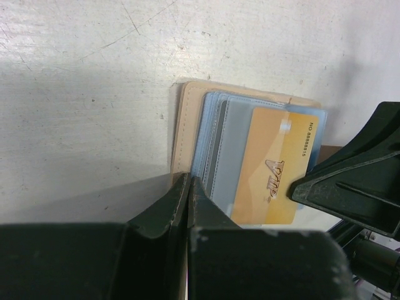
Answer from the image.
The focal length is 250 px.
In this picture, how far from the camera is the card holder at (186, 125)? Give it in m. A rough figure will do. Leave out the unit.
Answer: 0.14
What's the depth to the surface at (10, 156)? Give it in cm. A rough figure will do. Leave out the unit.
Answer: 10
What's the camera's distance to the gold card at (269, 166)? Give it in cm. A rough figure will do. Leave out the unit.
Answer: 17
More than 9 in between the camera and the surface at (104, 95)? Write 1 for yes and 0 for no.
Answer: 0
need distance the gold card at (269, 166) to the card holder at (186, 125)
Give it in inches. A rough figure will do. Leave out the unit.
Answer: 3
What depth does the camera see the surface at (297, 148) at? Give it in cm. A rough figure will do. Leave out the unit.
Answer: 18
